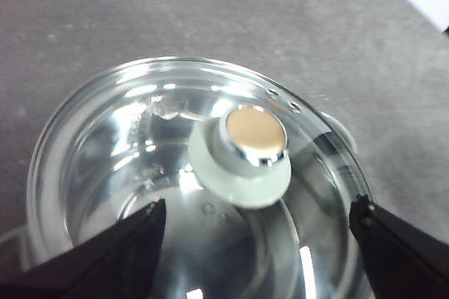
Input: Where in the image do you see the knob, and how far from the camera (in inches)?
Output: column 245, row 151, 8.6 inches
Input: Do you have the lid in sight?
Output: yes
